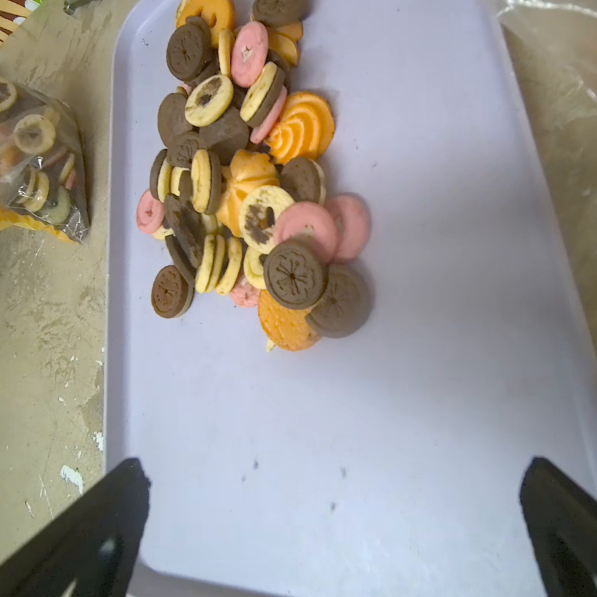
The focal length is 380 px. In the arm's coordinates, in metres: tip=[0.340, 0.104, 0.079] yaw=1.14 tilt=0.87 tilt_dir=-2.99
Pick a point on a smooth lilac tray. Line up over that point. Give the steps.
Smooth lilac tray: pixel (380, 426)
Where the gripper would land: (425, 437)
Error right in the image ≈ -0.020 m
Error up in the image ≈ 0.002 m
Image right, in the arm's axes = (cos(yaw), sin(yaw)) = (cos(1.14), sin(1.14)) = (0.418, 0.909)
Image up, in the arm's axes = (-sin(yaw), cos(yaw)) = (-0.909, 0.418)
Move = error right · image right + error up · image up = -0.020 · (0.418, 0.909) + 0.002 · (-0.909, 0.418) = (-0.010, -0.017) m
New position = tip + move = (0.340, 0.104) + (-0.010, -0.017) = (0.330, 0.087) m
Distance to move = √((-0.010)² + (-0.017)²) = 0.01972 m
Lined up to begin with (within 0.02 m)? 0.01972 < 0.02, so yes
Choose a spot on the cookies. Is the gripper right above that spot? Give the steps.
Cookies: pixel (250, 157)
Where the gripper would land: (425, 437)
Error right in the image ≈ -0.078 m
Error up in the image ≈ 0.119 m
Image right, in the arm's axes = (cos(yaw), sin(yaw)) = (cos(1.14), sin(1.14)) = (0.418, 0.909)
Image up, in the arm's axes = (-sin(yaw), cos(yaw)) = (-0.909, 0.418)
Move = error right · image right + error up · image up = -0.078 · (0.418, 0.909) + 0.119 · (-0.909, 0.418) = (-0.141, -0.021) m
New position = tip + move = (0.340, 0.104) + (-0.141, -0.021) = (0.199, 0.083) m
Distance to move = √((-0.141)² + (-0.021)²) = 0.143 m
Lined up (within 0.02 m)? 0.143 ≥ 0.02, so no
